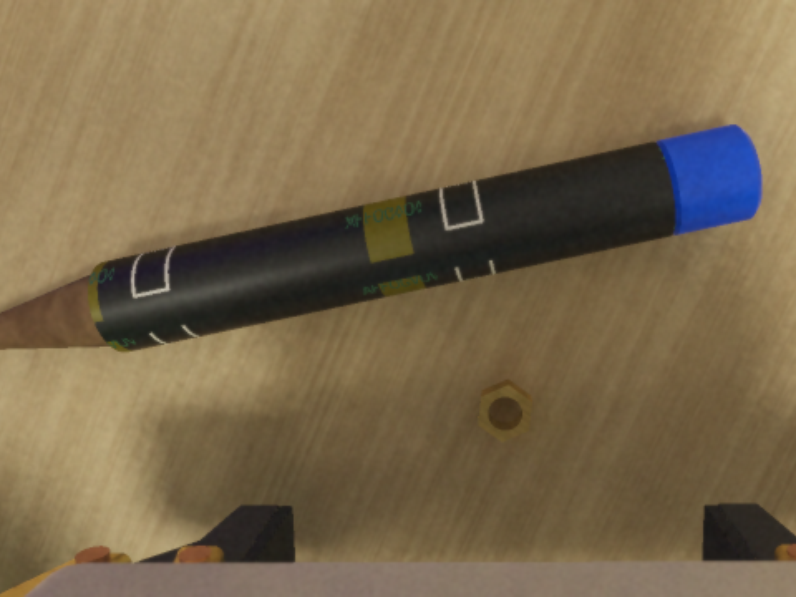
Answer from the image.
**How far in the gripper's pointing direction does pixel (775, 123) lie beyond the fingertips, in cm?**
1.4

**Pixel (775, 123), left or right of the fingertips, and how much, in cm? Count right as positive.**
5.1

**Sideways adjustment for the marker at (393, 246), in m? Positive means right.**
-0.017

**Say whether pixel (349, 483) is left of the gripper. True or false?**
True

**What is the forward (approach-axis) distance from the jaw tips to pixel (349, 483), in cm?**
1.3

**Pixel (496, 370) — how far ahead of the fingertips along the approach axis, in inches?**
0.5

